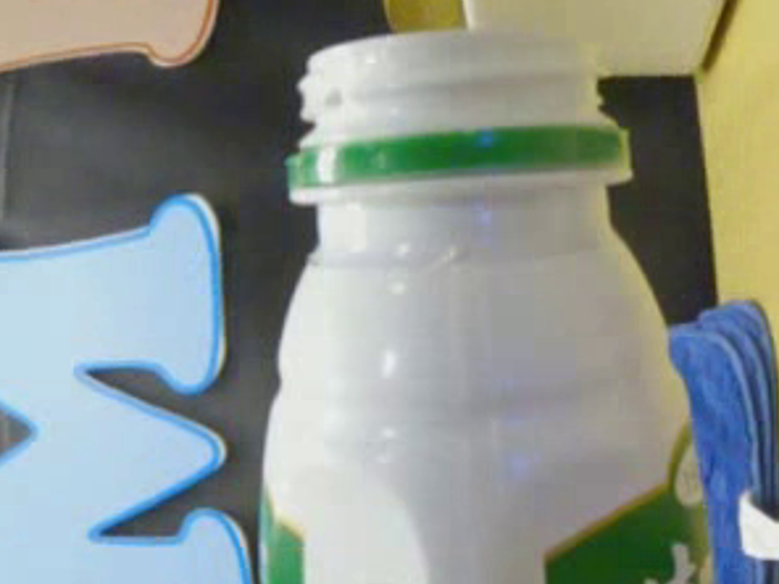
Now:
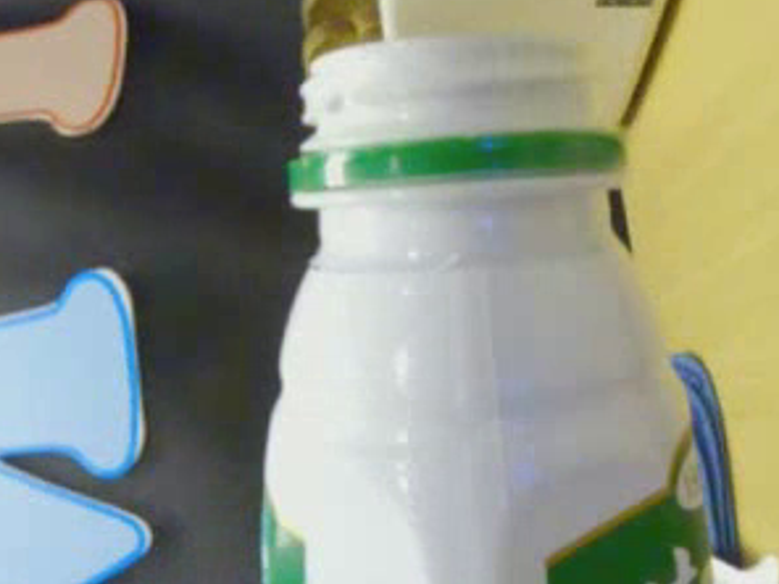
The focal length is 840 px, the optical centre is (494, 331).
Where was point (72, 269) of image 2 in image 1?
[163, 194]
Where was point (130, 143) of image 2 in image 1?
[222, 75]
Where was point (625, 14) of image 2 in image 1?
out of view
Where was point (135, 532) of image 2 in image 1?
[210, 447]
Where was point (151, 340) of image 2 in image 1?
[236, 262]
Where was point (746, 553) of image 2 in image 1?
out of view
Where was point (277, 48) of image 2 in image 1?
out of view
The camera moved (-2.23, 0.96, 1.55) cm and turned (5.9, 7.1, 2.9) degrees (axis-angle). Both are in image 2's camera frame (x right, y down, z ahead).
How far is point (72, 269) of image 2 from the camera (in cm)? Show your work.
Match in image 1: (163, 194)
Lens distortion: too large to triangulate
Estimated depth ≈ 56.4 cm
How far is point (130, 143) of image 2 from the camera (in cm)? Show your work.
Match in image 1: (222, 75)
Lens distortion: too large to triangulate
Estimated depth ≈ 55.8 cm
